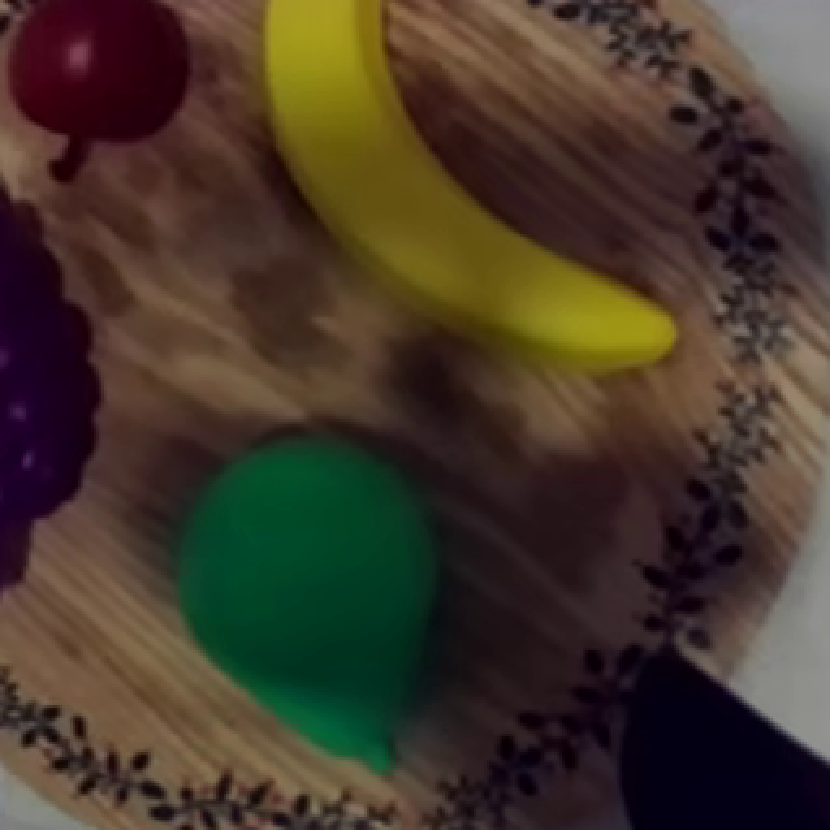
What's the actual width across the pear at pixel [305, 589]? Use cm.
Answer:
~6.1 cm.
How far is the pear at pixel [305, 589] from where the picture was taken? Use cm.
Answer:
~22.2 cm.
